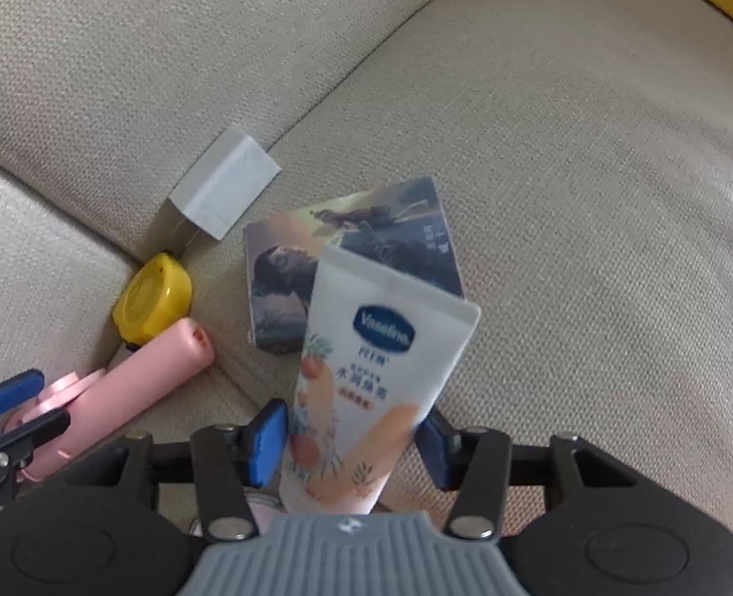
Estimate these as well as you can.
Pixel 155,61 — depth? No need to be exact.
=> 15 centimetres.
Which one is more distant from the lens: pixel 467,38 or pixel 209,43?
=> Pixel 467,38 sits farther back.
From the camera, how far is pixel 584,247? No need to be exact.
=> Around 17 centimetres.
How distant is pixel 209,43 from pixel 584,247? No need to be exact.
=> Estimated: 21 centimetres.
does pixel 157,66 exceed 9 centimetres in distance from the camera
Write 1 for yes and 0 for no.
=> 1
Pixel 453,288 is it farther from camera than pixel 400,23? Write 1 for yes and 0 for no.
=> 0
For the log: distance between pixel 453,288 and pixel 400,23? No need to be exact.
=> Straight line: 21 centimetres.
